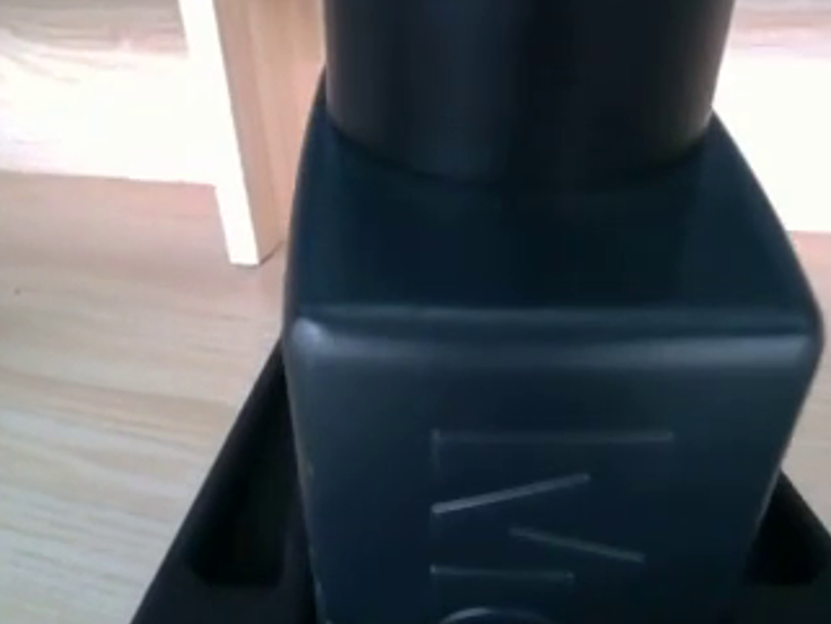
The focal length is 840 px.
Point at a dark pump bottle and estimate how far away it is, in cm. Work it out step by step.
Position in the image: (555, 335)
Opposite edges: (288, 299), (811, 299)
Apparent size = 811 - 288 = 523 px
Actual size ≈ 3.6 cm
Depth = focal length × actual size / apparent size = 840 × 3.6 / 523 = 5.8 cm
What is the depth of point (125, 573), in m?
0.273
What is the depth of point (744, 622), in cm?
7.7
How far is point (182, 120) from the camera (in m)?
0.542
